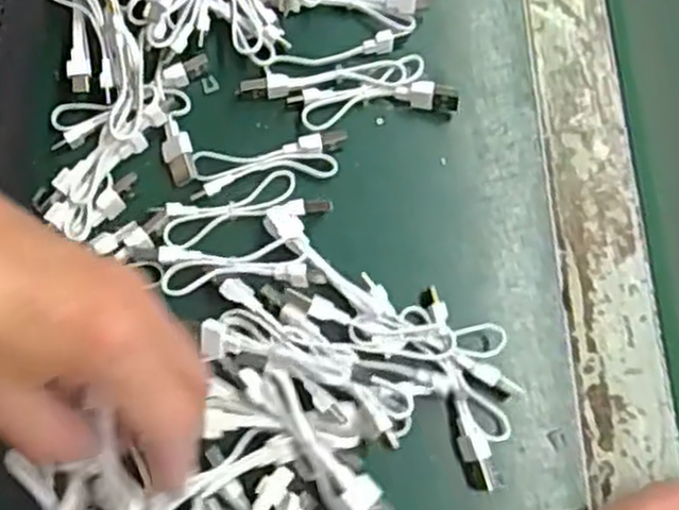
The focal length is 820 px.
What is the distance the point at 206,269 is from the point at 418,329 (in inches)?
3.61

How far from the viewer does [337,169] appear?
1.230 feet

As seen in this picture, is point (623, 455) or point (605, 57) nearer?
point (623, 455)

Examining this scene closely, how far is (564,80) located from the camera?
1.346ft

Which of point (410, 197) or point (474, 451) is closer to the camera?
point (474, 451)

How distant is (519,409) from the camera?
1.202 feet

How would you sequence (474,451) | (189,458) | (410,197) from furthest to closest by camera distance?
1. (410,197)
2. (474,451)
3. (189,458)

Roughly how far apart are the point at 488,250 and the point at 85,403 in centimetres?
18.6

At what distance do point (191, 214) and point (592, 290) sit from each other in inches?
7.11

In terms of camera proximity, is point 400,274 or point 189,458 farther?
point 400,274

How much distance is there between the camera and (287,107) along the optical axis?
1.249ft

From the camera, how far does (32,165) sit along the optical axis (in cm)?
35.0

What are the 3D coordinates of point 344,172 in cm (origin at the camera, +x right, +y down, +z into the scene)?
(0.2, -3.8, 37.8)

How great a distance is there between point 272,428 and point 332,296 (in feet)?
0.197

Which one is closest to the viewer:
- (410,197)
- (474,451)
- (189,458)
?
(189,458)

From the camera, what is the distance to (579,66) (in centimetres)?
41.3

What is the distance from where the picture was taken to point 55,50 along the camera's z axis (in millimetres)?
364

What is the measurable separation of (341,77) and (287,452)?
16.9 centimetres

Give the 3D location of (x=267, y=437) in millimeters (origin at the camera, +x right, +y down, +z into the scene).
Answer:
(-30, 74, 343)

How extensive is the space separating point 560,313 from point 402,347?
7.3 cm

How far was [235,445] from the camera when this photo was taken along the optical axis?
34.0cm

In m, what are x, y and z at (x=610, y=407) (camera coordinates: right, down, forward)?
(0.113, 0.063, 0.377)

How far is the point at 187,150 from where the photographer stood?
1.195 feet
